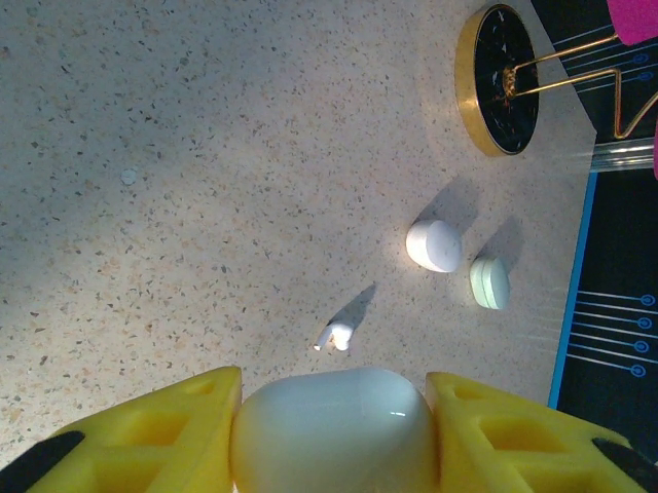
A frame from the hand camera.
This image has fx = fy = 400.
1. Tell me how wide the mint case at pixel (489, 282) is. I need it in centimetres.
Approximately 4.2 centimetres.
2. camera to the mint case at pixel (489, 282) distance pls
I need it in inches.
Maybe 16.0 inches.
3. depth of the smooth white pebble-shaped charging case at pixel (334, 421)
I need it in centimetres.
7.1 centimetres, roughly.
